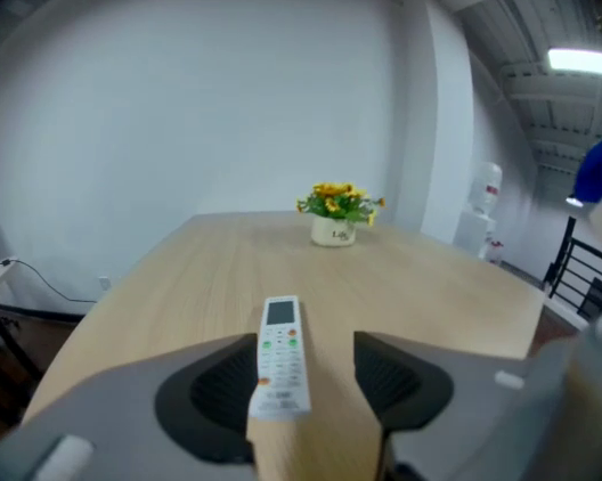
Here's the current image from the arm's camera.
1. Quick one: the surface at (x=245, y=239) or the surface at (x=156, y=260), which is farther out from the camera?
The surface at (x=245, y=239)
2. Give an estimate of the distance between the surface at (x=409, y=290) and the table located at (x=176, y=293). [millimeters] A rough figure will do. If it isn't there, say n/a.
Approximately 405 millimetres
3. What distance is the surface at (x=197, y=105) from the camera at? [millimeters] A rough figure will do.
Approximately 624 millimetres
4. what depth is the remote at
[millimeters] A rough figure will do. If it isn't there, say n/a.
Approximately 142 millimetres
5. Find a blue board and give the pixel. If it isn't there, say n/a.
n/a
